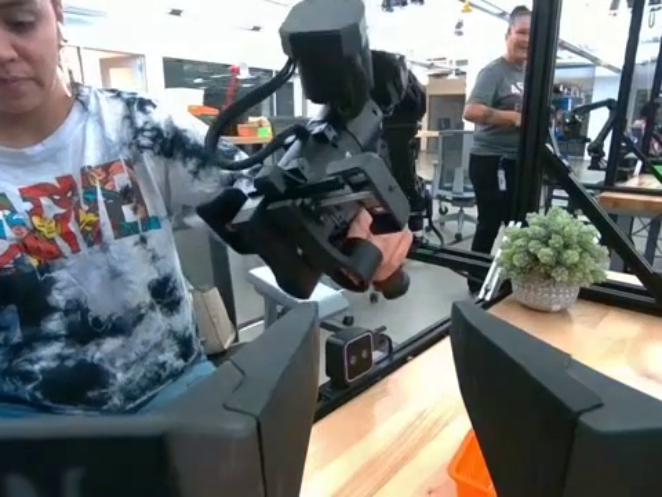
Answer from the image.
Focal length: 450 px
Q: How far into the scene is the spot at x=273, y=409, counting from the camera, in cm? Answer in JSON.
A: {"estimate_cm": 6.1}
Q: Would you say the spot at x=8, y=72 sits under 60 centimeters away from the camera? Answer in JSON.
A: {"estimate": true}
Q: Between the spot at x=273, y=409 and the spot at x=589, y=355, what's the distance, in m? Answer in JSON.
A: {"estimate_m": 0.515}
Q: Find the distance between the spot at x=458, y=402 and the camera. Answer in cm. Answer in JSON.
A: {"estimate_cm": 39.5}
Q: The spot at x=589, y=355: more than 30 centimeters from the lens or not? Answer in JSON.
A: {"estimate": true}
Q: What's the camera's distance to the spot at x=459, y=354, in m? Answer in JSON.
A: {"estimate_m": 0.099}
